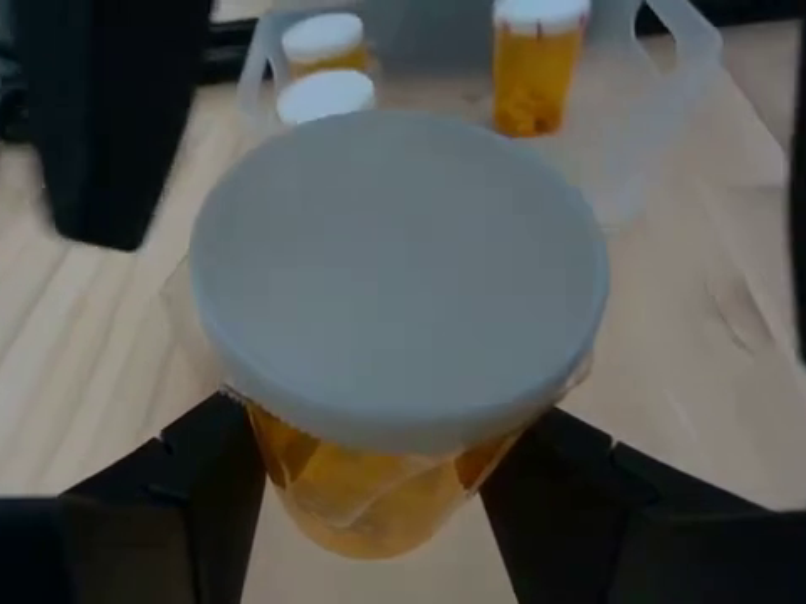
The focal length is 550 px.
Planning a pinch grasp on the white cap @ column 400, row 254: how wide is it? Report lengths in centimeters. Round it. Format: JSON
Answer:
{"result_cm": 5}
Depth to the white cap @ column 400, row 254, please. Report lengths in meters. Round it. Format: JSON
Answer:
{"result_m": 0.06}
